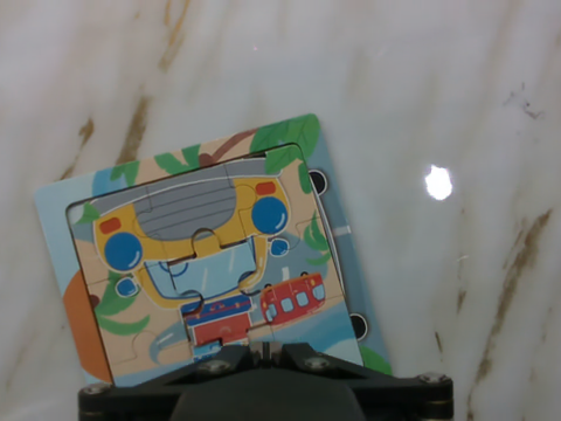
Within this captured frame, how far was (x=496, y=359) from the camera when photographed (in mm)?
277

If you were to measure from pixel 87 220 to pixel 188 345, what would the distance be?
0.261 feet

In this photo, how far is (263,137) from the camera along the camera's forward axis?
26.7 centimetres

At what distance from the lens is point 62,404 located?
0.854 ft

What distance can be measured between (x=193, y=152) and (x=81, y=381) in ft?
0.412

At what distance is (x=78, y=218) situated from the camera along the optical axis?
0.851 ft

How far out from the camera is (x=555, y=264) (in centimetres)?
28.0

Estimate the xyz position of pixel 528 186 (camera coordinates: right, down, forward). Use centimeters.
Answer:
(13.1, -1.3, 28.0)

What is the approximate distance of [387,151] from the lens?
0.275 m

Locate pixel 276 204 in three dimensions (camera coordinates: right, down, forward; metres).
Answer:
(-0.002, -0.003, 0.266)

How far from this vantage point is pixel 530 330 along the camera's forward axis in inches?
10.97

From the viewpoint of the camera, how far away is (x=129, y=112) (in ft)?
0.872

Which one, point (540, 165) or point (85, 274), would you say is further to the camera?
point (540, 165)

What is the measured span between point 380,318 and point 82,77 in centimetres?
19.4

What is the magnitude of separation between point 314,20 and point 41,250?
181 mm

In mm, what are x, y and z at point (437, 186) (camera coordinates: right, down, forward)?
(82, -13, 276)

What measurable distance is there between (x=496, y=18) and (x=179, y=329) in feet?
0.755

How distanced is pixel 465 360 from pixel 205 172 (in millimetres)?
165

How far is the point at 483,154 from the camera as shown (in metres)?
0.279
